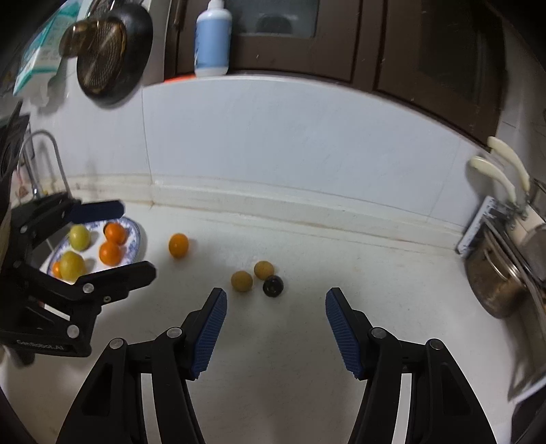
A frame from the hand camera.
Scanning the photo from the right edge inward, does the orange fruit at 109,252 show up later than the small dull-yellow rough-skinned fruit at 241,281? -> Yes.
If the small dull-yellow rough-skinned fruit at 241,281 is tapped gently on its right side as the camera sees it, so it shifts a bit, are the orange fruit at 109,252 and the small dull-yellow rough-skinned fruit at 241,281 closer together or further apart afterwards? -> Closer together.
